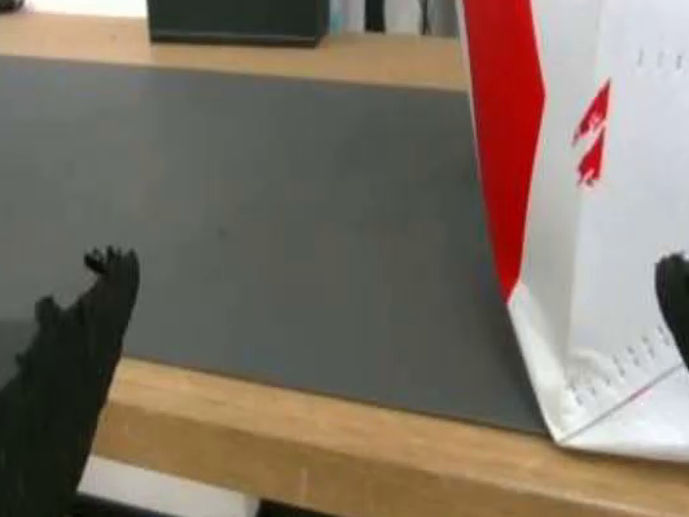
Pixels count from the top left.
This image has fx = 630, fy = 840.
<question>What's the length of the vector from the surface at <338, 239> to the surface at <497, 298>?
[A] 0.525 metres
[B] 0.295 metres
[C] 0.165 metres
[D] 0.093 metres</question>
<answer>D</answer>
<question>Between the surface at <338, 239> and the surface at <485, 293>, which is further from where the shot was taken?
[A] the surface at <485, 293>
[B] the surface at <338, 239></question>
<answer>B</answer>
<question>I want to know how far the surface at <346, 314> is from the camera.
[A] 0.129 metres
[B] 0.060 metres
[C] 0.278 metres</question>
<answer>C</answer>
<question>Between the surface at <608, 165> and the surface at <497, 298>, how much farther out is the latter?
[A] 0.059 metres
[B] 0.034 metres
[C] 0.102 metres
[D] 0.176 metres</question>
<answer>C</answer>
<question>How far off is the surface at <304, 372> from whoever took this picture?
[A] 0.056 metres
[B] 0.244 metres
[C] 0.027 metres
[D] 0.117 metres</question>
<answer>B</answer>
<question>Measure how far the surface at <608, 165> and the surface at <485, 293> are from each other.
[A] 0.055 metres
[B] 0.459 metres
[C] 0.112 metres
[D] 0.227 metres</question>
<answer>C</answer>
